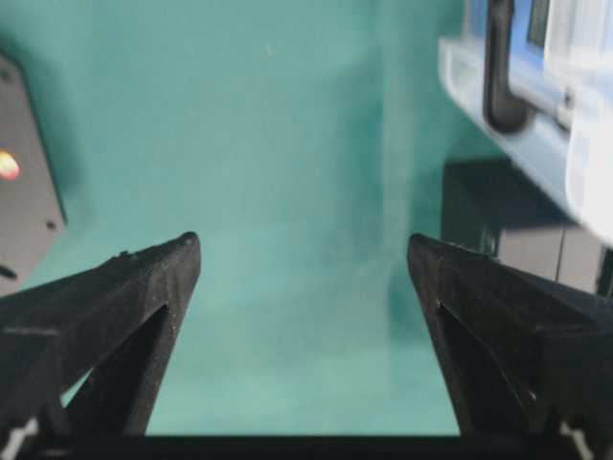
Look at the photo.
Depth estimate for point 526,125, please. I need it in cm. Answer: 23.5
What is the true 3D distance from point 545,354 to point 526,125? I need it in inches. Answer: 6.5
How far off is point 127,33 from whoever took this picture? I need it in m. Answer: 0.305
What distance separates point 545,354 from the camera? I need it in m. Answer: 0.089
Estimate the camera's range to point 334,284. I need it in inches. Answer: 15.3
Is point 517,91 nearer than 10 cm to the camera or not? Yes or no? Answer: no
